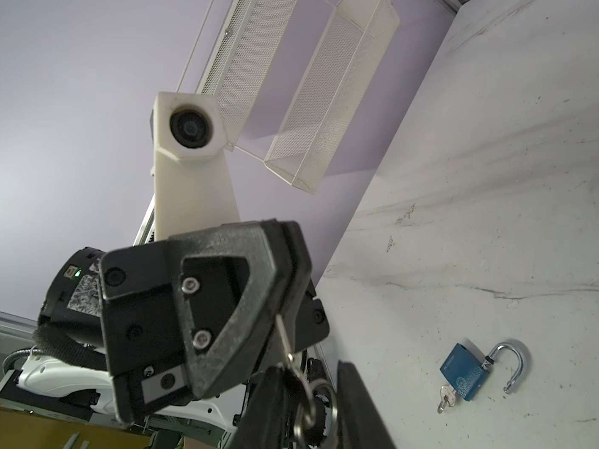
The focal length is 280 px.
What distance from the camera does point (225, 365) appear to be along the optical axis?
0.101 metres

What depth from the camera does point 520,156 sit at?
1.081ft

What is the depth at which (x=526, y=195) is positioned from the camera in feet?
1.001

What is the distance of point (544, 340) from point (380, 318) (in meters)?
0.223

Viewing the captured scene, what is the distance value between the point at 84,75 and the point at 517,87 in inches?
27.68

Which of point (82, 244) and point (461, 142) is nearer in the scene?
point (461, 142)

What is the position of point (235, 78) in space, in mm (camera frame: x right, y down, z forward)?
(-99, -214, 443)

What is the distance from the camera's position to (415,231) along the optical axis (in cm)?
44.5

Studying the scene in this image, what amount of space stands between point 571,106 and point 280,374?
39.9cm

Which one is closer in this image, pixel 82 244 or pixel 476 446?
pixel 476 446

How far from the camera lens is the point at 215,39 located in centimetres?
53.2

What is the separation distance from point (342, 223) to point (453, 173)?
32.2cm

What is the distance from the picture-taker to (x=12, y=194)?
21.98 inches

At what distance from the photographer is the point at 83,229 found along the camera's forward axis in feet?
1.961

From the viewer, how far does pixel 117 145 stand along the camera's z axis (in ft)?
1.842

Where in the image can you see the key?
[282,340]

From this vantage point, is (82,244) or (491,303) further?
(82,244)

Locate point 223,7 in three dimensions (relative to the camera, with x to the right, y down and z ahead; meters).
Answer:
(-0.139, -0.377, 0.520)
